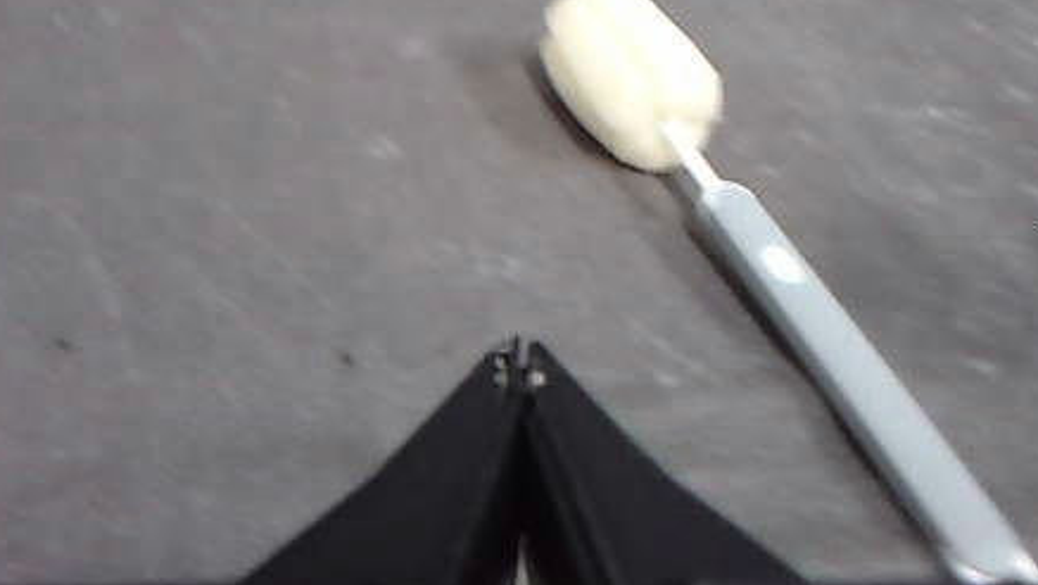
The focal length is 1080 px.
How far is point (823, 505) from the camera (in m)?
0.292
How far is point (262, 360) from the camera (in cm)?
29.2
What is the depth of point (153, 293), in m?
0.306
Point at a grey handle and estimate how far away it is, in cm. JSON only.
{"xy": [915, 457], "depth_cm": 30.0}
